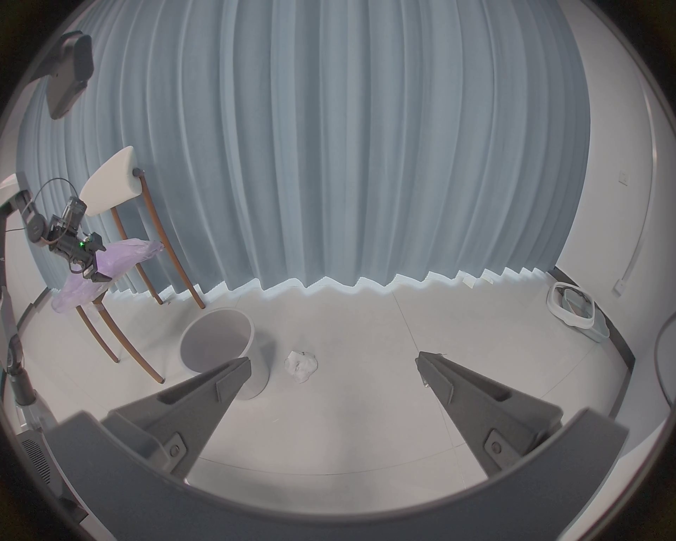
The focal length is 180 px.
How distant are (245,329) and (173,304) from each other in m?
0.716

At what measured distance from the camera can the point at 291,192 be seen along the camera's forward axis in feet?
2.199

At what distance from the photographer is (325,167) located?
656 millimetres

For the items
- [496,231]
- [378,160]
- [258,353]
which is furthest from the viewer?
[496,231]

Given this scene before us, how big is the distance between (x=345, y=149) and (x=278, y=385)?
2.791 ft

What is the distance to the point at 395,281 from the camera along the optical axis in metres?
0.960

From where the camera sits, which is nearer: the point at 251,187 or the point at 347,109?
the point at 347,109

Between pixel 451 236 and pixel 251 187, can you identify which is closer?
pixel 251 187

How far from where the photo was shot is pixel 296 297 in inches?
34.80

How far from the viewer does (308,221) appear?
2.402 ft

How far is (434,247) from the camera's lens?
0.811 meters

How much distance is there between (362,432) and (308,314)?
510mm

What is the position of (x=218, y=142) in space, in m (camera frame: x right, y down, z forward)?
(-0.474, -0.515, 0.552)

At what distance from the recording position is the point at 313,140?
0.575 metres

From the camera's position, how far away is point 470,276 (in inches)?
37.43

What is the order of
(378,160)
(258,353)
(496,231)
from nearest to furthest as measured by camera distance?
(258,353) < (378,160) < (496,231)

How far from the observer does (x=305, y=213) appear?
703 mm

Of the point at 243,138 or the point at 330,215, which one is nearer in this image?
the point at 243,138

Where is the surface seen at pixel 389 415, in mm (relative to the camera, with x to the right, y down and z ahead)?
(158, 431, 445)

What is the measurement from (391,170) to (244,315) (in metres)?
0.709

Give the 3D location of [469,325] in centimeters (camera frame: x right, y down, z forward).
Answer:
(59.2, 24.2, 68.3)

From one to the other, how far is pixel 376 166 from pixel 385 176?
0.177 ft

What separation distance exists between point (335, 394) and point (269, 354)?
0.283 meters
